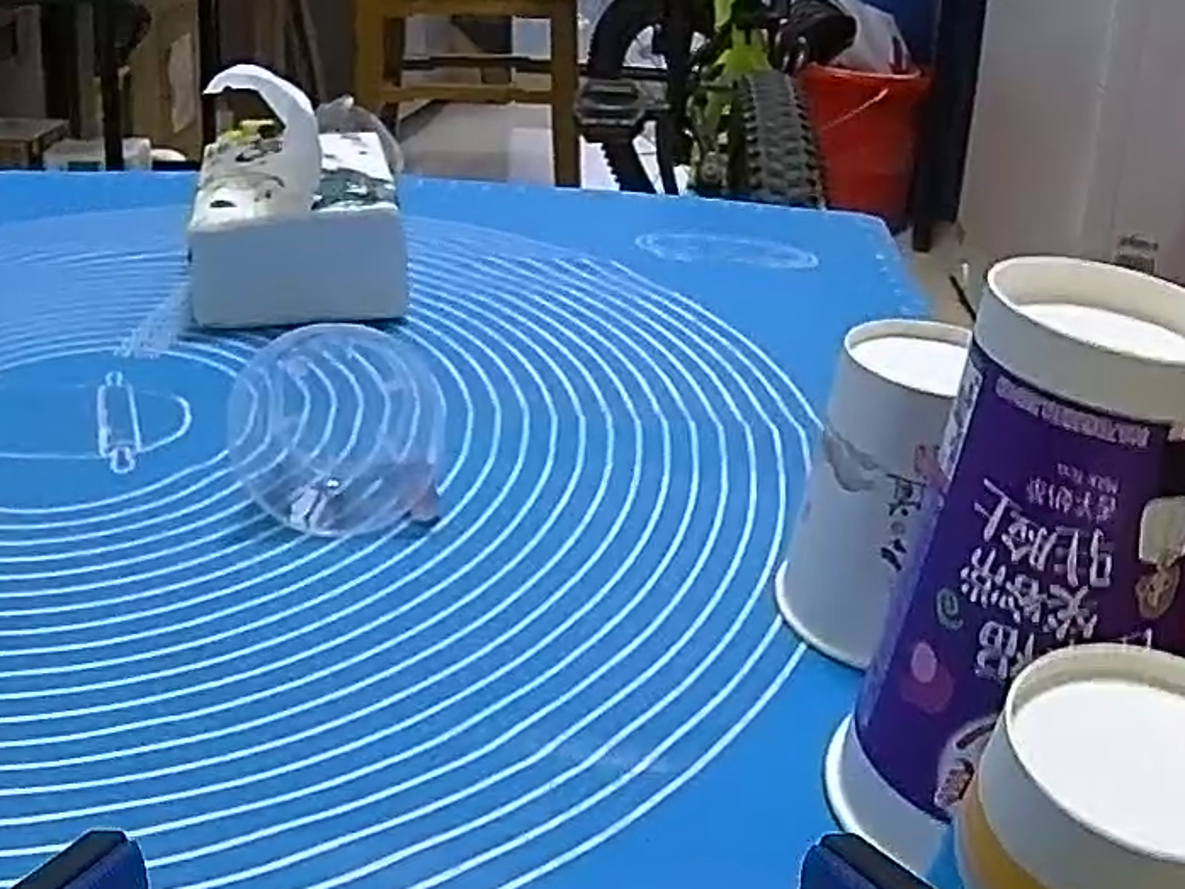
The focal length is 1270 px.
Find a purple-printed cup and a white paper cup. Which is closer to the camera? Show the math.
Purple-printed cup: pixel (1085, 461), depth: about 20.7 cm
White paper cup: pixel (896, 376), depth: about 29.6 cm
Depths: 20.7 < 29.6
Closer: purple-printed cup
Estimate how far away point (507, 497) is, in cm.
39.8
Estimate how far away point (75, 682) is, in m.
0.310
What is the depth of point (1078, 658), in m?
0.185
